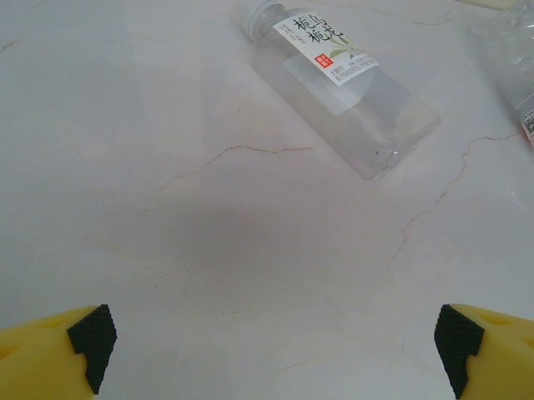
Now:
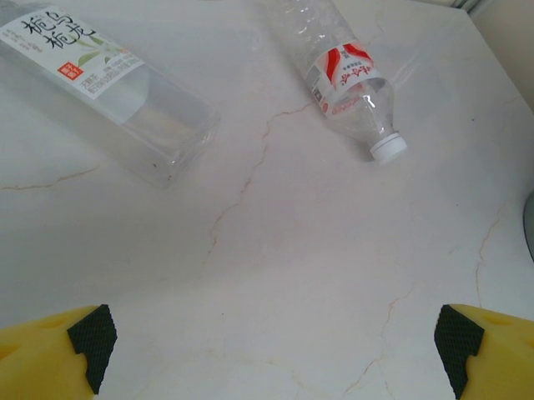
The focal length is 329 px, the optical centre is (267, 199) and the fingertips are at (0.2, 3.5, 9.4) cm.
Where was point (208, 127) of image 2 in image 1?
[427, 130]
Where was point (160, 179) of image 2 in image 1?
[374, 167]
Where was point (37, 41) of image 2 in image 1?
[302, 35]
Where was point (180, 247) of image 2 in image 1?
[374, 236]
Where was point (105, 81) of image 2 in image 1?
[349, 73]
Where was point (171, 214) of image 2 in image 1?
[370, 204]
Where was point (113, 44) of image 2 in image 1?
[355, 45]
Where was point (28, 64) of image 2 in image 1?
[291, 52]
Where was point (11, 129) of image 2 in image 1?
[255, 103]
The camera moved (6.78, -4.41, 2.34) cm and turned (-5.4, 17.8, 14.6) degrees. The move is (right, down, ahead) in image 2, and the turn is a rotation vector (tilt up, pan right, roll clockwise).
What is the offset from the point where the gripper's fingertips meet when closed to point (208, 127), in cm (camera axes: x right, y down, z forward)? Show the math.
In image 1: (427, 130)
Lens distortion: small
Corrected for the turn = (427, 130) rotated by (5.4, -17.8, -14.6) degrees = (293, 81)
Disparity in x = 293 - 208 = 85 px
Pixels from centre = 293 - 267 = 26 px
Depth = (focal length · move right - pixels from centre · move ahead) / disparity = (329 · 6.78 - 26 · 2.34) / 85 = (2230.62 - 60.84) / 85 = 2169.78 / 85 = 25.5 cm
Right of the camera = (x - centre x) · depth / focal length = (208 - 267) · 25.5 / 329 = -4.6 cm
Down from the camera = (y - centre y) · depth / focal length = (127 - 199) · 25.5 / 329 = -5.6 cm
From the fingertips = (right, down, depth) - fingertips = (-4.6, -5.6, 25.5) - (0.2, 3.5, 9.4) = (-4.8, -9.1, 16.1) cm
Between the fingers? no
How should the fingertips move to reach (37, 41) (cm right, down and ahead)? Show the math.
In image 1: (302, 35)
Lens distortion: small
Corrected for the turn = (302, 35) rotated by (5.4, -17.8, -14.6) degrees = (147, -3)
Disparity in x = 147 - 37 = 110 px
Pixels from centre = 147 - 267 = -120 px
Depth = (focal length · move right - pixels from centre · move ahead) / disparity = (329 · 6.78 - (-120) · 2.34) / 110 = (2230.62 - (-280.8)) / 110 = 2511.42 / 110 = 22.8 cm
Right of the camera ≈ -16.1 cm
Down from the camera ≈ -11.1 cm
From the fingertips = (right, down, depth) - fingertips = (-16.1, -11.1, 22.8) - (0.2, 3.5, 9.4) = (-16.3, -14.6, 13.4) cm
Between the fingers? no
